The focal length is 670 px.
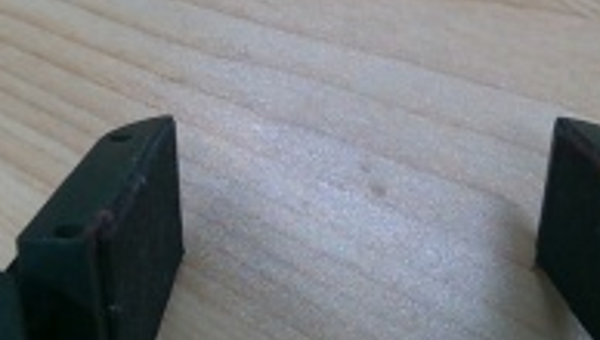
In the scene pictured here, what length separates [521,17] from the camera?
5.33 inches

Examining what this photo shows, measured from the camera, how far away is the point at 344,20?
0.446 feet

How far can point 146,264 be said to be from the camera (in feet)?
0.267

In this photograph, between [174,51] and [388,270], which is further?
[174,51]

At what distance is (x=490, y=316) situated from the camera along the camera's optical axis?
0.109 meters

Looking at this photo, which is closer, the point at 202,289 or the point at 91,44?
the point at 202,289

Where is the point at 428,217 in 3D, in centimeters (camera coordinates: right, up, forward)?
(2.2, -0.8, 11.7)

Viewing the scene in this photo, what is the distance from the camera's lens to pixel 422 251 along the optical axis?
0.375 ft

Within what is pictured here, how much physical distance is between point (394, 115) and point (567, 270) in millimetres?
45

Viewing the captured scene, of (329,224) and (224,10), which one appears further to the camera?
(224,10)

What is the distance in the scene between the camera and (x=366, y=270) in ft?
0.371

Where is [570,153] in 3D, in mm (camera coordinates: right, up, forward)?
(36, 2, 89)

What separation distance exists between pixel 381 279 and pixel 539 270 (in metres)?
0.026

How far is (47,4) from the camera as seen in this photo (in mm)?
139

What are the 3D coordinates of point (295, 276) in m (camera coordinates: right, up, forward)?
(-0.001, -0.018, 0.113)

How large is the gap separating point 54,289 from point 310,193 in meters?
0.059

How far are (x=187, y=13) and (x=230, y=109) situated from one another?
0.083 ft

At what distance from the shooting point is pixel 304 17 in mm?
137

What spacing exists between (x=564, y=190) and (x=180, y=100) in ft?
0.235

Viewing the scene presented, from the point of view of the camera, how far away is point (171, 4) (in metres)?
0.139

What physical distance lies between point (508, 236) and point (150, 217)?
0.063 m
